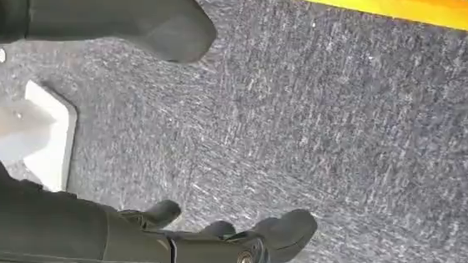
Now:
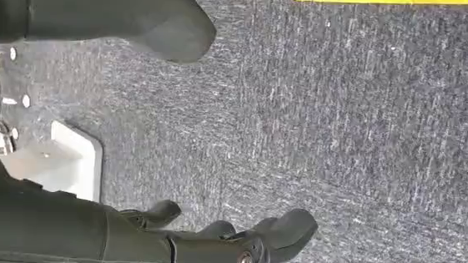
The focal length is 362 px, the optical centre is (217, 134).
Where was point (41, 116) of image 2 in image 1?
[16, 73]
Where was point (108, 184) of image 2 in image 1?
[80, 151]
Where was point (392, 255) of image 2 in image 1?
[342, 250]
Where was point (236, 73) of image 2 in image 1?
[219, 58]
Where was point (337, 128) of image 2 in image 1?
[308, 126]
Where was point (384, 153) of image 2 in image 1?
[348, 155]
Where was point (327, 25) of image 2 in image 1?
[312, 25]
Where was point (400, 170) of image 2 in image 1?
[360, 173]
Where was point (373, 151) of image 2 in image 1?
[338, 152]
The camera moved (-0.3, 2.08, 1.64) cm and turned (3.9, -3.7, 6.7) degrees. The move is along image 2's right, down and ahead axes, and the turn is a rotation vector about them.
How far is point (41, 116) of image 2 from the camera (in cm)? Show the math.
In image 1: (16, 73)
Lens distortion: small
Without the rotation = (16, 73) rotated by (-3.9, 3.7, -6.7) degrees = (43, 121)
Parallax in y = 121 - 116 = 5 px, too small to triangulate
Depth by eye ≈ 144.9 cm
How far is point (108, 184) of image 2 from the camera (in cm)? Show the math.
In image 1: (80, 151)
Lens distortion: small
Without the rotation = (80, 151) rotated by (-3.9, 3.7, -6.7) degrees = (110, 189)
Parallax in y = 189 - 184 = 5 px, too small to triangulate
Depth by eye ≈ 122.5 cm
